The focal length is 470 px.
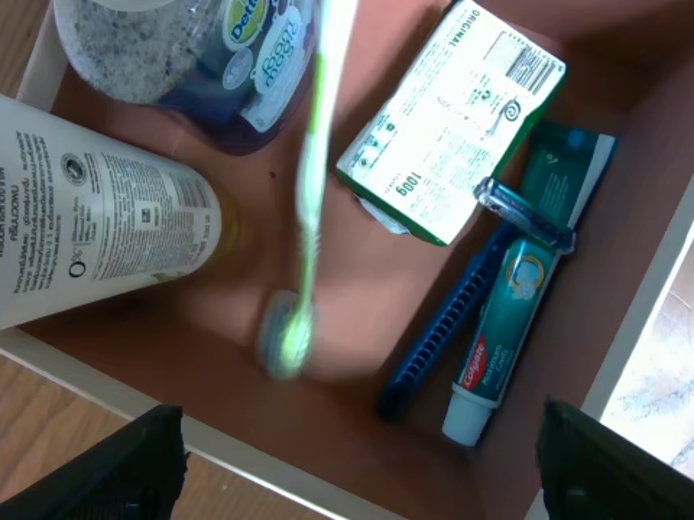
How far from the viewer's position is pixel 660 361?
20.8cm

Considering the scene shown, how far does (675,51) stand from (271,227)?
0.586ft

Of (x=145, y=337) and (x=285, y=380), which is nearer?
(x=145, y=337)

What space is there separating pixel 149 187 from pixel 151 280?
0.036 m

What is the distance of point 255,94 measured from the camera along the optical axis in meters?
0.172

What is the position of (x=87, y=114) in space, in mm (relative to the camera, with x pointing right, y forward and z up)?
(-90, 162, 50)

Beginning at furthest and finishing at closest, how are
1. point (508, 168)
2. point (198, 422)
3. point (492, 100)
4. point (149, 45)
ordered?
1. point (508, 168)
2. point (492, 100)
3. point (198, 422)
4. point (149, 45)

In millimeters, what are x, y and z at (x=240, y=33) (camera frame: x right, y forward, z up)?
(-32, 140, 68)

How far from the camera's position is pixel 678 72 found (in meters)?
0.167

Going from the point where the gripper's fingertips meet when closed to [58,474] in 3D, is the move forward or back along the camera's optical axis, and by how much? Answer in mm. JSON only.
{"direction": "back", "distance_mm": 29}

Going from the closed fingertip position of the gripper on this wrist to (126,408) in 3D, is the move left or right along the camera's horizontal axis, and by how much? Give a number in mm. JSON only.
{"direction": "left", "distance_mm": 66}

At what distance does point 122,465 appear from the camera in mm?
72

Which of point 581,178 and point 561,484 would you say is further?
point 581,178

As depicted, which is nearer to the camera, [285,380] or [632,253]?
[632,253]

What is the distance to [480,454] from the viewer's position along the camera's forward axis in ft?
0.636

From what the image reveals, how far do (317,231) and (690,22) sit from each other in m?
0.160

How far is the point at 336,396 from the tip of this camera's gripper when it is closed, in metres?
0.131

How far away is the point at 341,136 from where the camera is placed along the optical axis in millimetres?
218

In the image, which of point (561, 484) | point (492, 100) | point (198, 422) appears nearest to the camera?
point (561, 484)

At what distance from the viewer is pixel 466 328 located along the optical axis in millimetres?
214

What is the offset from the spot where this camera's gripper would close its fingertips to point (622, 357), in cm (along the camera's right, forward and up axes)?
(7.6, 3.2, 0.7)

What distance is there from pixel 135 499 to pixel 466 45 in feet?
0.603

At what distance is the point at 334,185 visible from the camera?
0.220 meters

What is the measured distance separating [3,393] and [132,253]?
17.4 centimetres

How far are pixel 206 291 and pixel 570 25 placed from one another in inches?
7.80

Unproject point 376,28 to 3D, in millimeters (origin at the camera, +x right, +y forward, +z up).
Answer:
(13, 213, 106)

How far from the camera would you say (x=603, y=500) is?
2.80 inches
